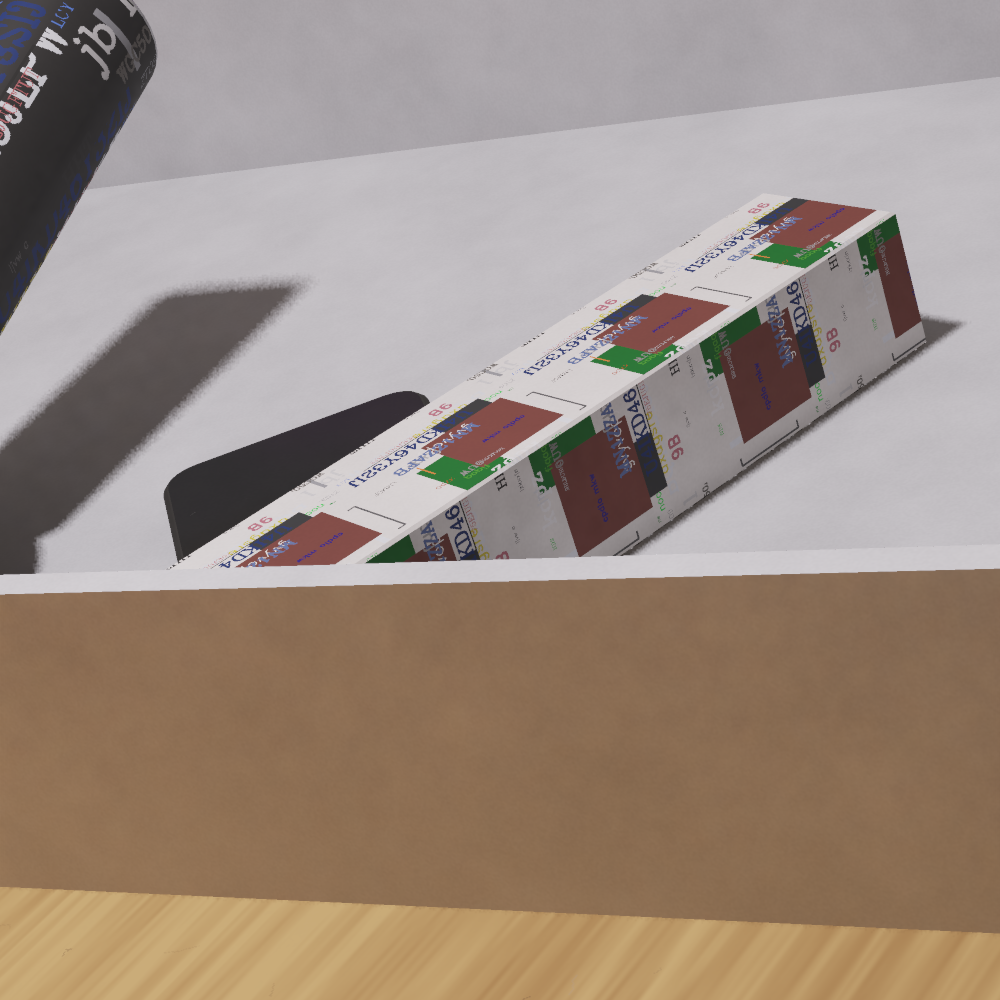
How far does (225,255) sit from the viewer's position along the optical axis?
84.9cm

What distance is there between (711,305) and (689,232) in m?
0.146

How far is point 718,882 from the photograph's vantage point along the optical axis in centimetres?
46.2

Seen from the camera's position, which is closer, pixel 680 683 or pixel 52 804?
pixel 680 683

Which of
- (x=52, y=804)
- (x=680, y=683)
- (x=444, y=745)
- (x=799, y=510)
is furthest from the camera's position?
(x=799, y=510)

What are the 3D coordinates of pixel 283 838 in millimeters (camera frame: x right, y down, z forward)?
(-43, 67, 504)

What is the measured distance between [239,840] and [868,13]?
393mm

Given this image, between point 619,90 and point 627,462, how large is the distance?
0.286 meters

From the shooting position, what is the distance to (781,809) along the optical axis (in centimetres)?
44.6

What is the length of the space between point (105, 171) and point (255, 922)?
1.626ft

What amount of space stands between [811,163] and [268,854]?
0.341 metres

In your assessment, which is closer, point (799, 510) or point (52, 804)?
point (52, 804)

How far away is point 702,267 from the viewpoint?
62.7 cm

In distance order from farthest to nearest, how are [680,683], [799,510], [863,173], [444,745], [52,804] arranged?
1. [863,173]
2. [799,510]
3. [52,804]
4. [444,745]
5. [680,683]

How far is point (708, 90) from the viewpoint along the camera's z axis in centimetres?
82.8

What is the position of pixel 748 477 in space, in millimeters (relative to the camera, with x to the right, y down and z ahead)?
(59, -5, 606)

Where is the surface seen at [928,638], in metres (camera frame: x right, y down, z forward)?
(0.070, 0.022, 0.413)

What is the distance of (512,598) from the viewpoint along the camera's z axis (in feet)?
1.459

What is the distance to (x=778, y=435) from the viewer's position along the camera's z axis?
613mm

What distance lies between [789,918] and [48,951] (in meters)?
0.159

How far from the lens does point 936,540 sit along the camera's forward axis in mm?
555

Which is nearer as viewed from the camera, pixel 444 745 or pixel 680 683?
pixel 680 683

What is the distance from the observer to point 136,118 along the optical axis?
0.930m
